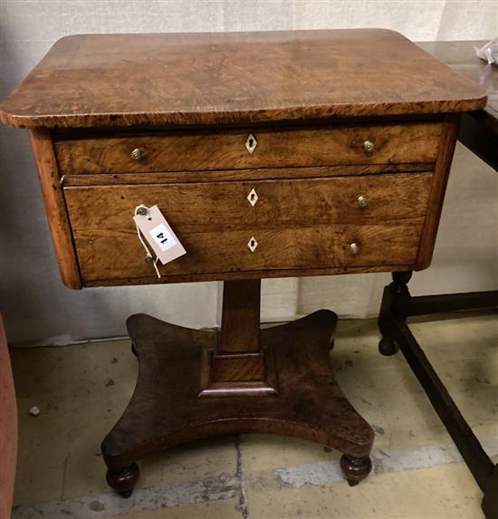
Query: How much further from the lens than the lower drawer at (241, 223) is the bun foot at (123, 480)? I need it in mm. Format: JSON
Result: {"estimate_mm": 211}
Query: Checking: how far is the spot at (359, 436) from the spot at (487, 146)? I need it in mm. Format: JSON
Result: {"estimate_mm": 458}
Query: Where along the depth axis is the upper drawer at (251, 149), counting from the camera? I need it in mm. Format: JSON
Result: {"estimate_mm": 1038}
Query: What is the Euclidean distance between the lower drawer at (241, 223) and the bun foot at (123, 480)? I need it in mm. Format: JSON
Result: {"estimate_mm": 456}
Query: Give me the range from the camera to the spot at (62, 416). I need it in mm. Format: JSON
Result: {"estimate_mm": 1451}
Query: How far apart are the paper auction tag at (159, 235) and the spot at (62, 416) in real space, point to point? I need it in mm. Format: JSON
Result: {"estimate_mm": 525}
